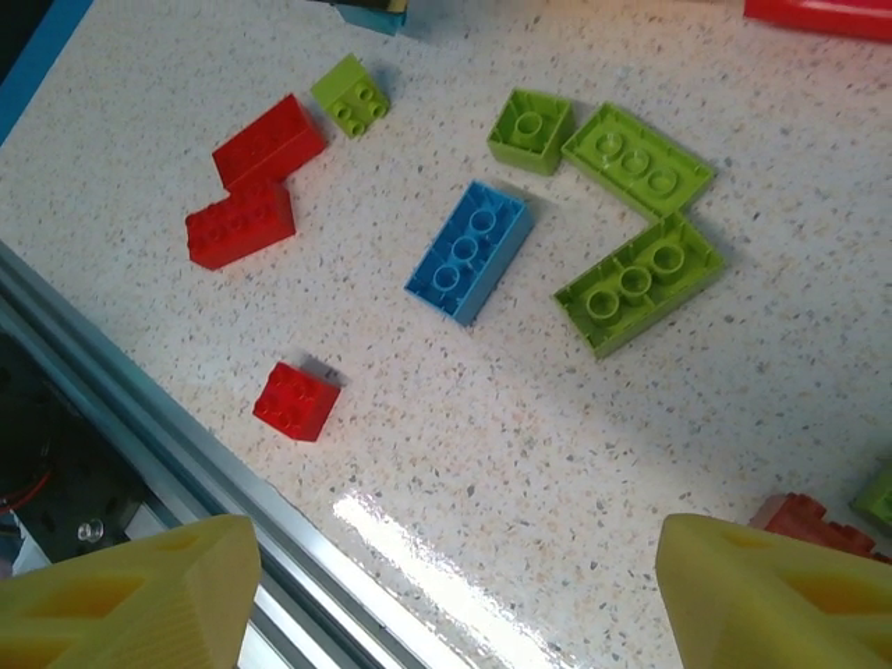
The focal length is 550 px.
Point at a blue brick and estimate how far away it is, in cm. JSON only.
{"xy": [478, 243], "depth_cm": 26.0}
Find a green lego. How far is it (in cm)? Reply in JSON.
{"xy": [658, 271], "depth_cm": 22.7}
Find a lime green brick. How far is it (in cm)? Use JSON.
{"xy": [349, 94], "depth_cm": 30.0}
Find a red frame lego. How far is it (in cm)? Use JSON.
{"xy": [296, 403], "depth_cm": 27.6}
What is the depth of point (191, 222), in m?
0.328
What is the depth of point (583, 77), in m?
0.283
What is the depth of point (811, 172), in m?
0.235
